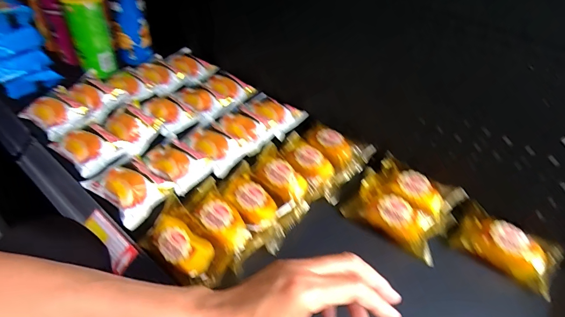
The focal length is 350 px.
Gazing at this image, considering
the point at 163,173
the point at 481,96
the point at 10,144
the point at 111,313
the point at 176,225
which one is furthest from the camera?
the point at 10,144

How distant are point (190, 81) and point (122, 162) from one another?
0.765ft

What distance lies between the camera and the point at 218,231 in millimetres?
396

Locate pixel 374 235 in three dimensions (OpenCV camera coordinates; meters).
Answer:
(0.124, 0.104, 0.472)

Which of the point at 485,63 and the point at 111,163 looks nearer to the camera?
the point at 485,63

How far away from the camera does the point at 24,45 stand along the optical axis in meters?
0.550

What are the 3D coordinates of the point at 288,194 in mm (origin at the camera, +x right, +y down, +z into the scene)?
(7, 47, 454)

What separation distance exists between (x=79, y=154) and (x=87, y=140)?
30 millimetres

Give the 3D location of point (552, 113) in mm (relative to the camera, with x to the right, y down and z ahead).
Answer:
(299, -50, 387)

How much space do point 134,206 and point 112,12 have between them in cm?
40.1

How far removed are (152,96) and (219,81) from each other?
4.83 inches

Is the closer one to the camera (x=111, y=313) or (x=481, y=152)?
(x=111, y=313)

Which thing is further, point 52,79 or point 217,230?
point 52,79

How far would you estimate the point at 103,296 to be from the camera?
27.4cm

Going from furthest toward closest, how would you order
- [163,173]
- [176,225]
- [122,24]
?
[122,24] → [163,173] → [176,225]

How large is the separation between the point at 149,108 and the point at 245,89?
17.4 centimetres

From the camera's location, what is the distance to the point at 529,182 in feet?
1.352

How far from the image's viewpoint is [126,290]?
282 millimetres

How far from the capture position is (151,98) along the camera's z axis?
59.6cm

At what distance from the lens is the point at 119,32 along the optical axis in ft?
2.208

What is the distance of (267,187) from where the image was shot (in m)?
0.453

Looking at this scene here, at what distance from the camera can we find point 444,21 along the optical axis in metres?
0.407

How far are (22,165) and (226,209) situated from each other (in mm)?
351
